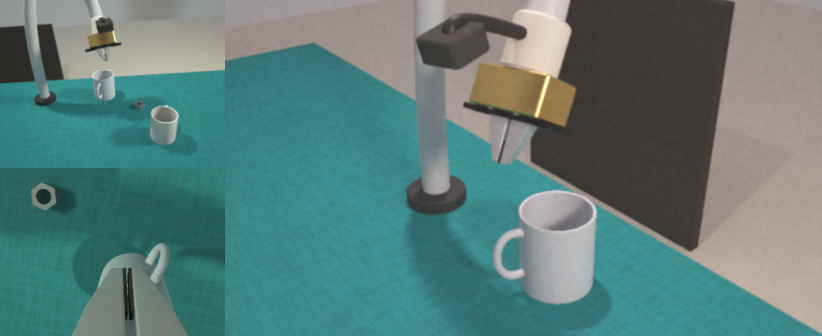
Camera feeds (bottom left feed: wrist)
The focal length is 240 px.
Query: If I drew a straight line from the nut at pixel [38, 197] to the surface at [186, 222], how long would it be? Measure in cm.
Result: Looks like 20.1 cm.
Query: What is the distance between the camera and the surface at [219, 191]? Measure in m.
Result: Approximately 0.306 m.
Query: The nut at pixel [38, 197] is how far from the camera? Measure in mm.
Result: About 314 mm from the camera.
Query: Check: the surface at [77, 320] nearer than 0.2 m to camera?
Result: No.
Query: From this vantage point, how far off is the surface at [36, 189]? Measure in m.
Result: Depth: 0.304 m.
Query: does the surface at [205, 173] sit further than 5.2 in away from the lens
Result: Yes.
